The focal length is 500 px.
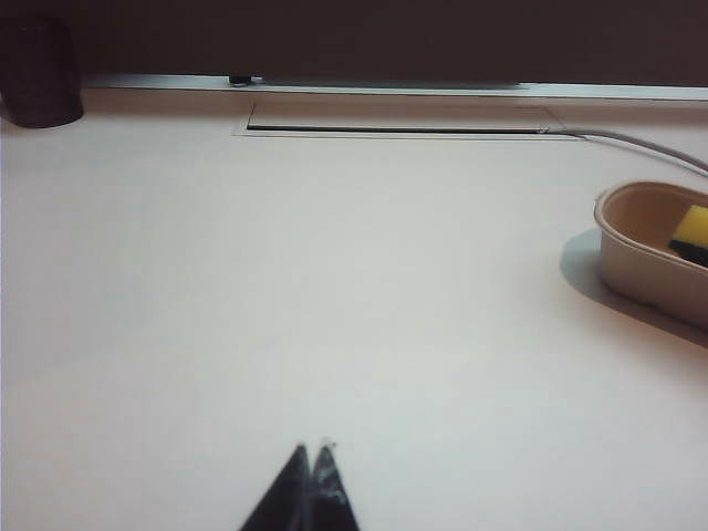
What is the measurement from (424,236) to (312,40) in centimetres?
35.7

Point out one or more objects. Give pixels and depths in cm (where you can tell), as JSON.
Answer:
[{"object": "lunch box", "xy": [642, 260], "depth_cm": 30.8}, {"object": "sponge", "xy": [694, 232]}]

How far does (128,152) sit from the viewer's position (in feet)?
1.67

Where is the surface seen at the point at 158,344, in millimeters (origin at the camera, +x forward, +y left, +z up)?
(294, 119, -45)

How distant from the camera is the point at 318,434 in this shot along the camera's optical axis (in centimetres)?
24.8

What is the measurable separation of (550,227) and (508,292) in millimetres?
103

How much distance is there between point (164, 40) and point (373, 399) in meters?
0.56

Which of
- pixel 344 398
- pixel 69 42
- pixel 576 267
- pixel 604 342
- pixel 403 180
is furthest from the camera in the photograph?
pixel 69 42

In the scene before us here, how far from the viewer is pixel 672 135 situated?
592 millimetres

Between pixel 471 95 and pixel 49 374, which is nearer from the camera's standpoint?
pixel 49 374

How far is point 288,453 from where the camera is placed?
0.24 metres

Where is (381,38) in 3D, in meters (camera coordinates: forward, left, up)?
(0.618, -0.022, 0.280)

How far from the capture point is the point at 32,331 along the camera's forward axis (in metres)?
0.30

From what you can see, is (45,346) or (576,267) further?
(576,267)

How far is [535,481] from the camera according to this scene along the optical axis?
23.2cm

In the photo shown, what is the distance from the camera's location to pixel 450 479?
23.1 centimetres

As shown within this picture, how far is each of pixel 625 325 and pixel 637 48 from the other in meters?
0.47

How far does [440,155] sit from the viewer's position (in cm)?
52.7
